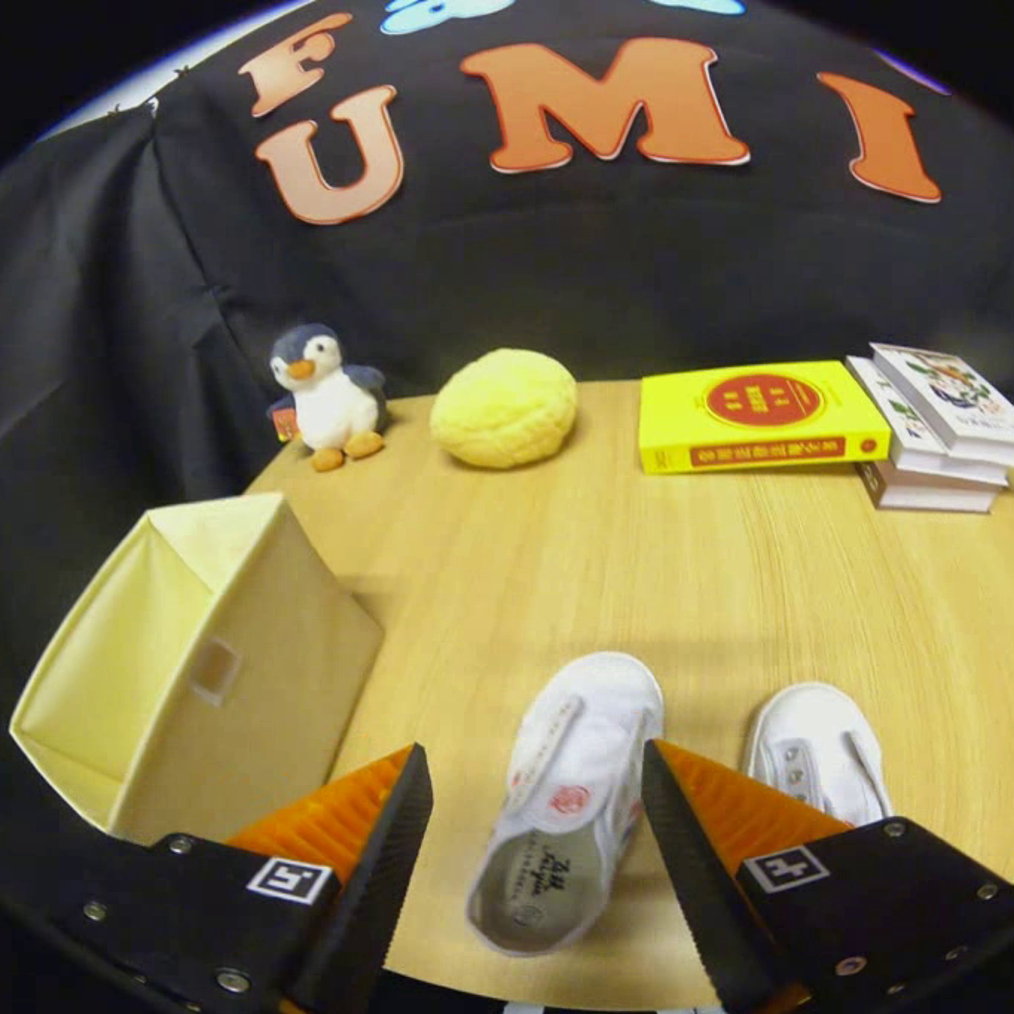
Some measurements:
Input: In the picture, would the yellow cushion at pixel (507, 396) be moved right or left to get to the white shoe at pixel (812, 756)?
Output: Right
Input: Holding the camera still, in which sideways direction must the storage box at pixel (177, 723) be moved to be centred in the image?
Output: Right
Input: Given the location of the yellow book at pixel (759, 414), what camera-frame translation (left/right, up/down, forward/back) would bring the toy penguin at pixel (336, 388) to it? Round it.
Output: 49 cm right, 9 cm down and 13 cm back
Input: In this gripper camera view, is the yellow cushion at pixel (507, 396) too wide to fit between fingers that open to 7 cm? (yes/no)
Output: Yes
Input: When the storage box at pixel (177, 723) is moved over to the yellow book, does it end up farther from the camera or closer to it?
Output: Farther
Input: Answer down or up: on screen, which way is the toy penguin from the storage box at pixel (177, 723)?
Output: Up
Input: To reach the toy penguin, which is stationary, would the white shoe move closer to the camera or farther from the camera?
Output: Farther
